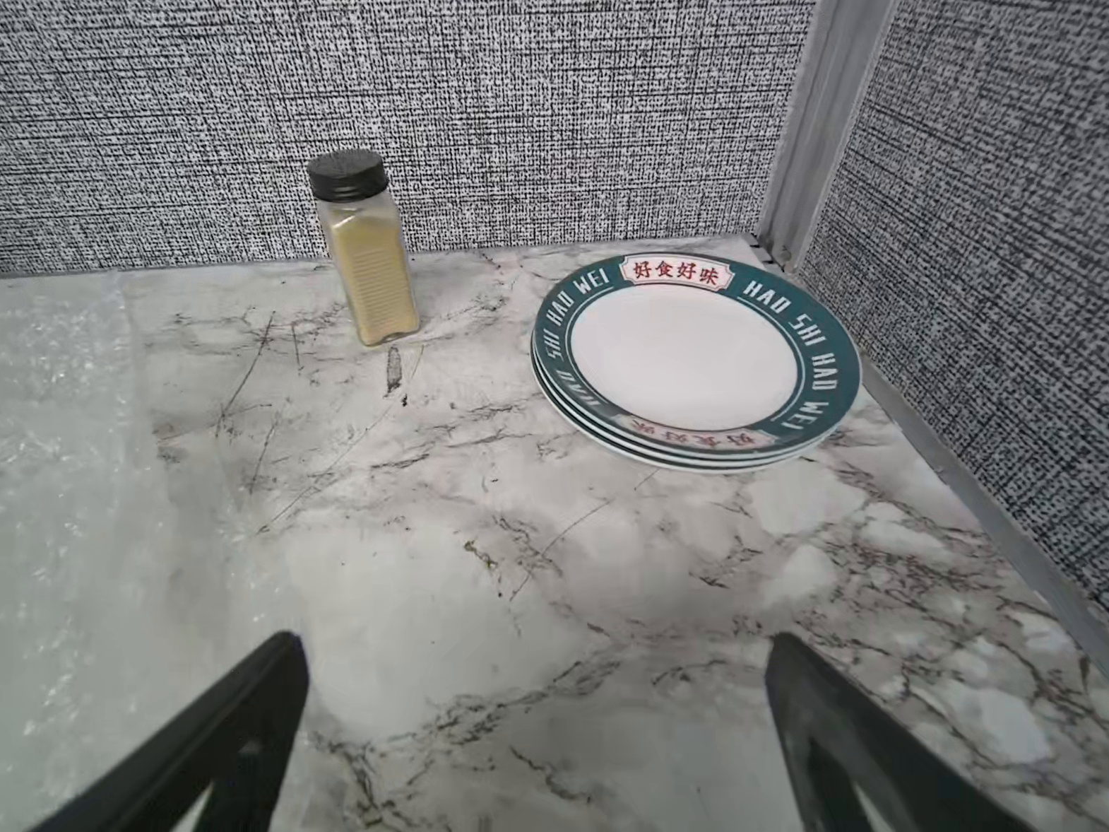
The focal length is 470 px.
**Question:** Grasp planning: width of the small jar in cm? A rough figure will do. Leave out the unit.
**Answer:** 4

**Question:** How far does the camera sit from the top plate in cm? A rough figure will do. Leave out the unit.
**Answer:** 31

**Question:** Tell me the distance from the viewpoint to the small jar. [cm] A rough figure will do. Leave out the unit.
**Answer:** 27

